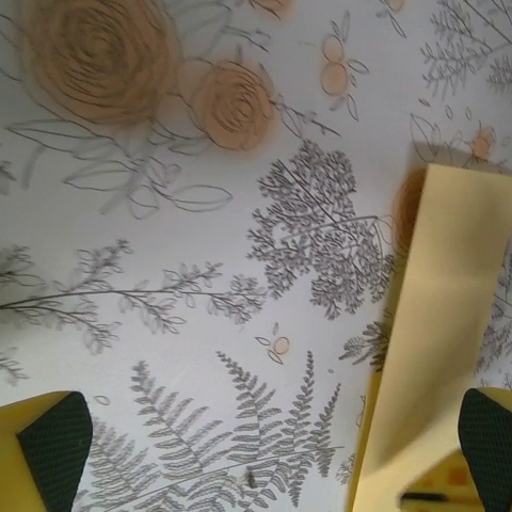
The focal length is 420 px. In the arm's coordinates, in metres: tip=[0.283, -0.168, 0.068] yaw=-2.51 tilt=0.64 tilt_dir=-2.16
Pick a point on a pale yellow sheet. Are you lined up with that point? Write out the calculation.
Pale yellow sheet: pixel (468, 207)
Spot straight below the gripper: (178, 328)
Error right in the picture ≈ 0.153 m
Error up in the picture ≈ 0.028 m
Picture right, in the arm's axes = (cos(yaw), sin(yaw)) = (cos(-2.51), sin(-2.51)) = (-0.807, -0.590)
Picture up, in the arm's axes = (-sin(yaw), cos(yaw)) = (0.590, -0.807)
Move = error right * picture right + error up * picture up = 0.153 * (-0.807, -0.590) + 0.028 * (0.590, -0.807) = (-0.107, -0.113) m
New position = tip + move = (0.283, -0.168) + (-0.107, -0.113) = (0.176, -0.281) m
Length of the move = sqrt((-0.107)^2 + (-0.113)^2) = 0.156 m
Lined up (within 0.02 m)? 0.156 >= 0.02, so no
